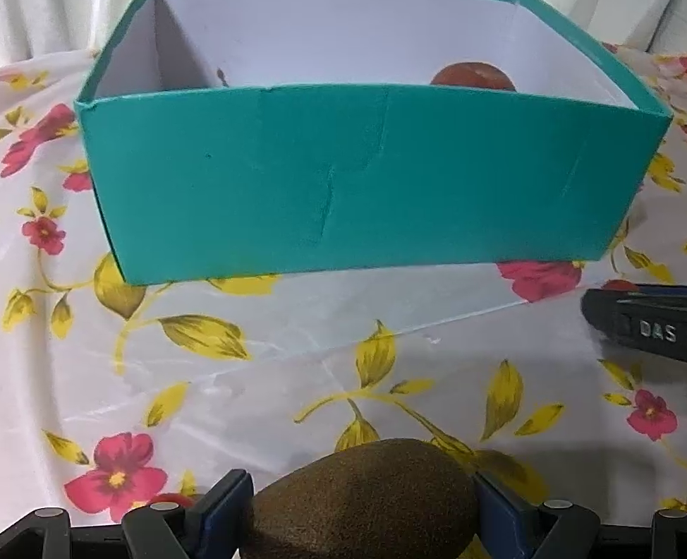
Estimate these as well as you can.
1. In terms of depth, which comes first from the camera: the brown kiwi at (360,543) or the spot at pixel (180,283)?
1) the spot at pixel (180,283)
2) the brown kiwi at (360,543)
2
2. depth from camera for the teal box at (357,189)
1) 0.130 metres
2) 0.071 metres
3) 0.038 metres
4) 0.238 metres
4
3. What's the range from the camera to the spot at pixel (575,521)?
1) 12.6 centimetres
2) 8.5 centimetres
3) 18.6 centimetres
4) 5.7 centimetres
2
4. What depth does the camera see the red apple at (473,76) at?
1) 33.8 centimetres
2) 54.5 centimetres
1
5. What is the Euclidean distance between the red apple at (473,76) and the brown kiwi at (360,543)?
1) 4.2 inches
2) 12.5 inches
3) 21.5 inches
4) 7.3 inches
2
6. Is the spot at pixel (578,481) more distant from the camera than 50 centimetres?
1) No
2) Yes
1
